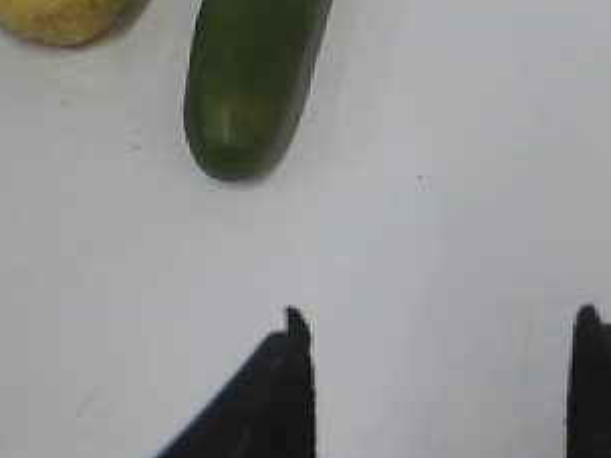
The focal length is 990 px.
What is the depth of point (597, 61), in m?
0.444
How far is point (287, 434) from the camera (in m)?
0.100
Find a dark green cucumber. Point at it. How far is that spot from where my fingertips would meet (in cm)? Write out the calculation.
Where the fingertips would meet: pixel (442, 394), depth ≈ 12.1 cm
Dark green cucumber: pixel (261, 17), depth ≈ 39.5 cm
Forward = object depth - fingertip depth = 39.5 - 12.1 = 27.4 cm
Right of the fingertips ≈ -7.5 cm
Down from the fingertips ≈ -9.3 cm
Straight-line distance = sqrt(forward^2 + right^2 + down^2) = sqrt(27.4^2 + (-7.5)^2 + (-9.3)^2) = 29.9 cm
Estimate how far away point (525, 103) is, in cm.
42.9
